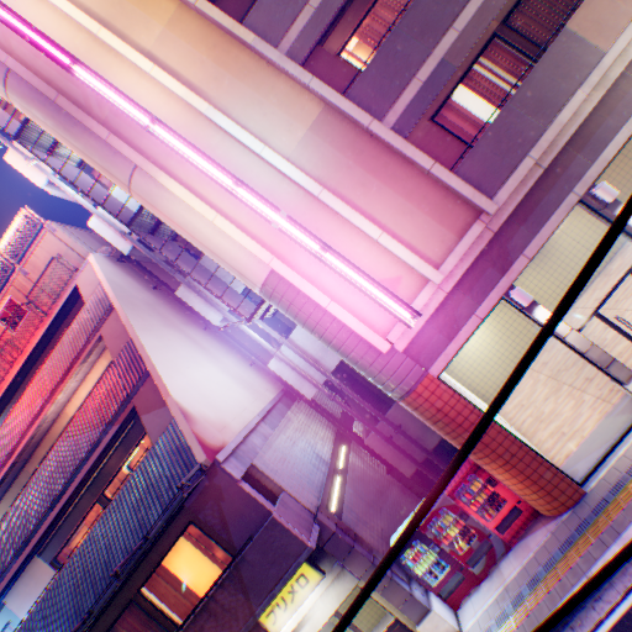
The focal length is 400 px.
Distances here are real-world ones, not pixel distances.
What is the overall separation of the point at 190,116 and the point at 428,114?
6.20 m

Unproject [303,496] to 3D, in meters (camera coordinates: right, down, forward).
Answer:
(-0.34, 4.82, 10.64)

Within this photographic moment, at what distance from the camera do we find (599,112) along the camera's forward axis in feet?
28.8

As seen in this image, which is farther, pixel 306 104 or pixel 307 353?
pixel 307 353

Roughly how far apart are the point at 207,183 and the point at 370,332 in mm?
5568

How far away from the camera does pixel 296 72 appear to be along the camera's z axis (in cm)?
928

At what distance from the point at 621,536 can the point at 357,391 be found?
1321 cm

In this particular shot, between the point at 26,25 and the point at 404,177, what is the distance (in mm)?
9051

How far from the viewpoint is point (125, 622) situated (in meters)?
11.7

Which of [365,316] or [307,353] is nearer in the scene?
[365,316]

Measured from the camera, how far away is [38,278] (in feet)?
58.0

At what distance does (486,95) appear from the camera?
1048 centimetres

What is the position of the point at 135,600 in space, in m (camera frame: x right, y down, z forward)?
(-5.14, 8.08, 11.42)

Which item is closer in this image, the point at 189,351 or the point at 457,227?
the point at 457,227

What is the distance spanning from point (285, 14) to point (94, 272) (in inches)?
461

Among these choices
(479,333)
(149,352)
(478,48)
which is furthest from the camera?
(479,333)

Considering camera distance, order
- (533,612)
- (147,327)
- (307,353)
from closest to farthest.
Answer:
1. (533,612)
2. (147,327)
3. (307,353)

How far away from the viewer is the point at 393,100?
360 inches

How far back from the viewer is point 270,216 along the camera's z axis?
814 cm

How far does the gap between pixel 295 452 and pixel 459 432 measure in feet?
17.6

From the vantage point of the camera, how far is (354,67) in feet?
35.1

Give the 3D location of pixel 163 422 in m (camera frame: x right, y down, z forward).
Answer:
(-4.13, 2.89, 10.81)

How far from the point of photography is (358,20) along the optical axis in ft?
34.4
